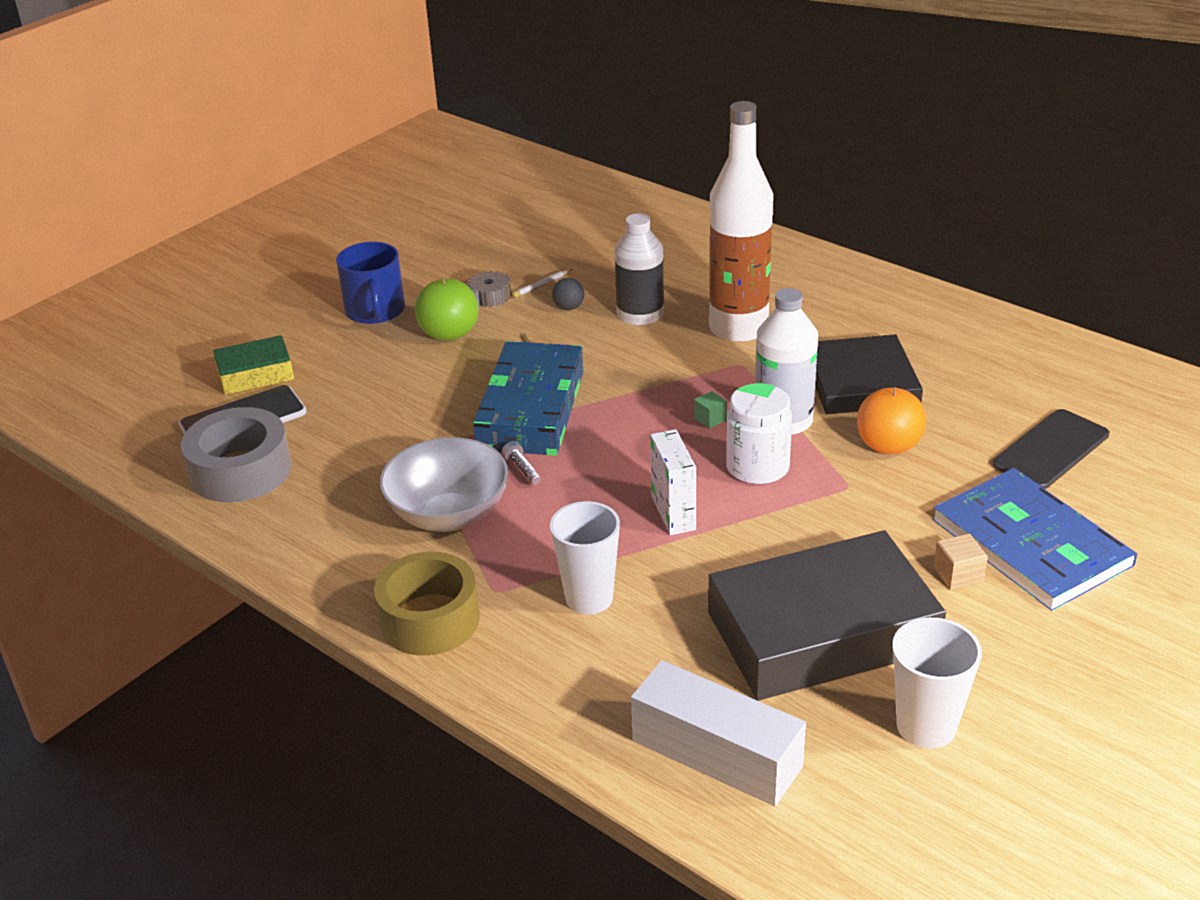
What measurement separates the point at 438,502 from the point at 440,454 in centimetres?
5.7

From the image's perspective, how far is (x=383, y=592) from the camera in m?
1.463

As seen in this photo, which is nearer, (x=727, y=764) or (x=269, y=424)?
(x=727, y=764)

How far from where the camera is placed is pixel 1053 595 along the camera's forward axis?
1466 millimetres

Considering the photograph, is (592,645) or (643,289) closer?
(592,645)

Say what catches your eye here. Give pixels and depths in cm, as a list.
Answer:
- book (1035,538): 153.5 cm
- block (710,409): 172.1 cm

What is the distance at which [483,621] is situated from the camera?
1.494 m

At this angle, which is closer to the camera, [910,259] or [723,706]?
[723,706]

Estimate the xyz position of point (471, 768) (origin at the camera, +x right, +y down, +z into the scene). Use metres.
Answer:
(-0.195, 0.483, 2.251)

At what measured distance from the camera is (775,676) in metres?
1.380

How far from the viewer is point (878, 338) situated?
1830 mm

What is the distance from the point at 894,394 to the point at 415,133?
1.080 metres

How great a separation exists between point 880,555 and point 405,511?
491mm

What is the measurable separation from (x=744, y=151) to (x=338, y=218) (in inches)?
27.81

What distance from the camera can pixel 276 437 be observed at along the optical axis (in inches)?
65.96

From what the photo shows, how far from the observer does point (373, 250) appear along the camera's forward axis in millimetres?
1973

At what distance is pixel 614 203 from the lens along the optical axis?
86.25 inches

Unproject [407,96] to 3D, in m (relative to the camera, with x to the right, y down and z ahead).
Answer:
(-0.315, -0.578, 2.430)
